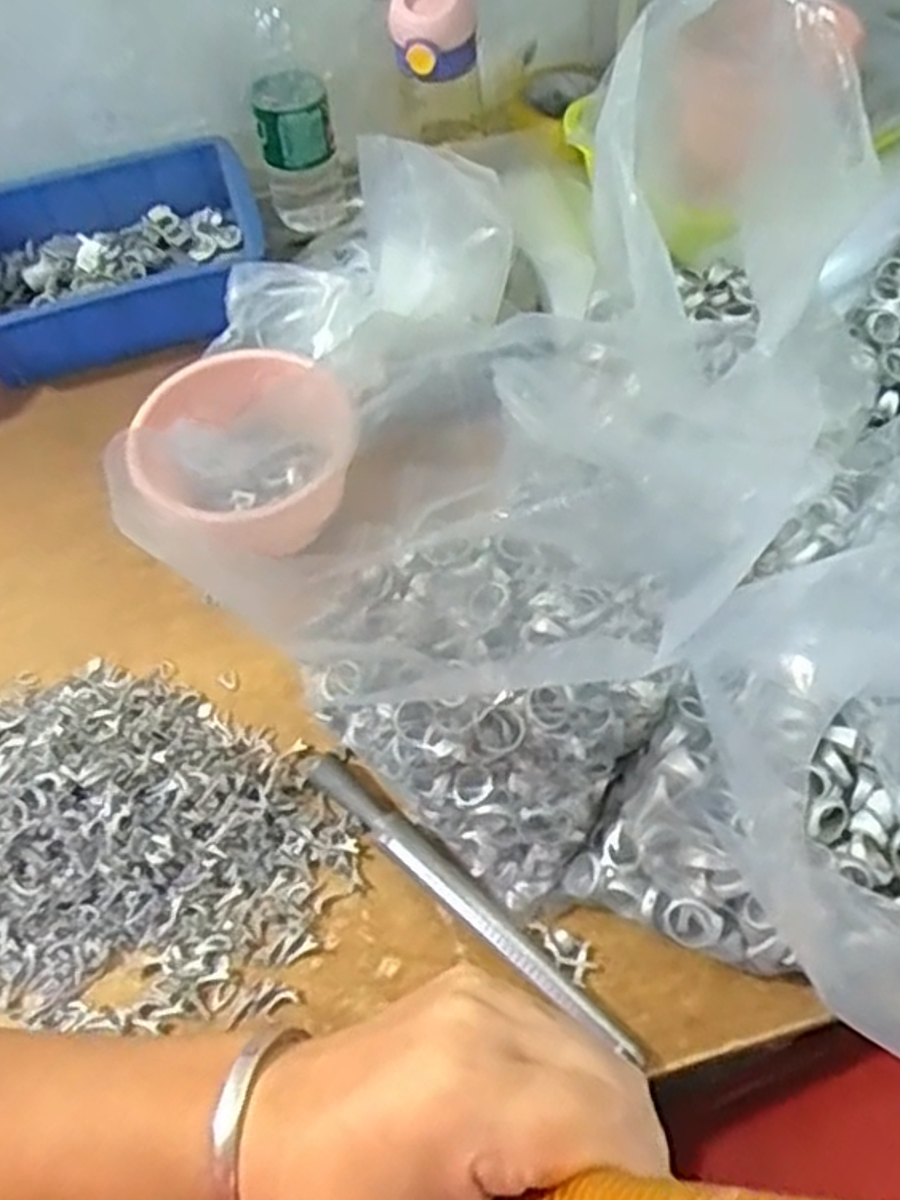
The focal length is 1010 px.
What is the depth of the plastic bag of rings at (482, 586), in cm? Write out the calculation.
Edges: (822, 323), (380, 779)
True size ~ 38.9 cm
Apparent size = sqrt((822 - 380)**2 + (779 - 323)**2) = 635 px
Depth = focal length * true size / apparent size = 1010 * 38.9 / 635 = 61.9 cm
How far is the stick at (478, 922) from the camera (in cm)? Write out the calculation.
Edges: (312, 755), (643, 1069)
True size ~ 25.9 cm
Apparent size = sqrt((643 - 312)**2 + (1069 - 755)**2) = 456 px
Depth = focal length * true size / apparent size = 1010 * 25.9 / 456 = 57.4 cm
